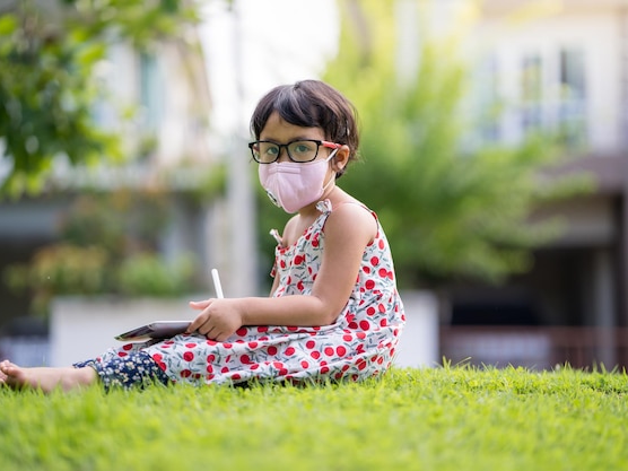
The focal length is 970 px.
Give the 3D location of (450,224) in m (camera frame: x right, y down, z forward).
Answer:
(2.05, -0.17, 14.67)

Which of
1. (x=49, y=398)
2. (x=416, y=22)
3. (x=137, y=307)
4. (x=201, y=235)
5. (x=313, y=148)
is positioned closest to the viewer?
(x=49, y=398)

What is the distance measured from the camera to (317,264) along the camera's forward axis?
402 cm

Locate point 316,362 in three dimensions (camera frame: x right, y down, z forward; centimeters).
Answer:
(1, 48, 371)

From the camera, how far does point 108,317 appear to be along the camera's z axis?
502 inches

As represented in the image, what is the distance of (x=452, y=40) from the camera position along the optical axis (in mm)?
14534

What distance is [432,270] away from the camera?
15.4 meters

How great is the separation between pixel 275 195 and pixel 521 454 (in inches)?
68.8

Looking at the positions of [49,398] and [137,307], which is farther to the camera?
[137,307]

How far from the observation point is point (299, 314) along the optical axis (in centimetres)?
373

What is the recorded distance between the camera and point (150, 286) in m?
12.9

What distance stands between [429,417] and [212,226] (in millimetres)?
18221

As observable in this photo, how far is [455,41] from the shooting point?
1460 centimetres

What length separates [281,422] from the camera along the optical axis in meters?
2.80

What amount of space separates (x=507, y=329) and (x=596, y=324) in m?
8.91

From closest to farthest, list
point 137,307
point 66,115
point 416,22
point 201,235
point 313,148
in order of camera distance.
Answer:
point 313,148 < point 66,115 < point 137,307 < point 416,22 < point 201,235

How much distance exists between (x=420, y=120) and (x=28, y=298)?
1329cm

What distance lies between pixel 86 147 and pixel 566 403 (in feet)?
15.8

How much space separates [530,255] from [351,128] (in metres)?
17.7

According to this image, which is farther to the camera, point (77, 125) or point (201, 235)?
point (201, 235)

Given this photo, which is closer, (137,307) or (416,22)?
(137,307)

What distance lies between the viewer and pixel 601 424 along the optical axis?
10.2ft

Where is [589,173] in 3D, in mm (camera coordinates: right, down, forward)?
(4635, -1047, 16427)
